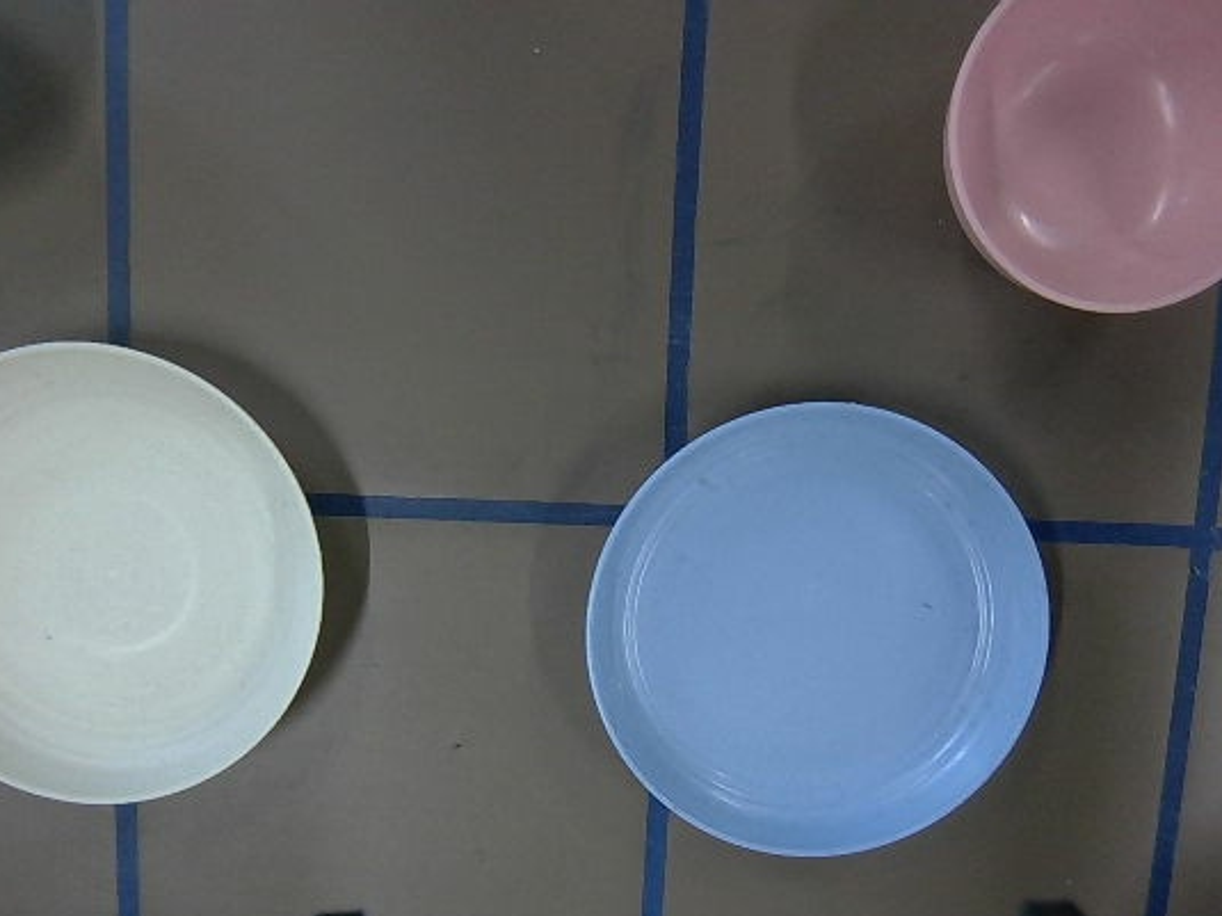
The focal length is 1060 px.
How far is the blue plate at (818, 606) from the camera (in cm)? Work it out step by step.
Physical span ~ 20.0 cm
Edge pixels: (588, 630), (1047, 630)
Span in the image = 1047 - 588 = 459 px
Distance = focal length * physical span / span in the image = 1060 * 20.0 / 459 = 46.2 cm
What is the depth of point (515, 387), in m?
0.470
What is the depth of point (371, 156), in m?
0.456
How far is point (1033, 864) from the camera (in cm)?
50.1
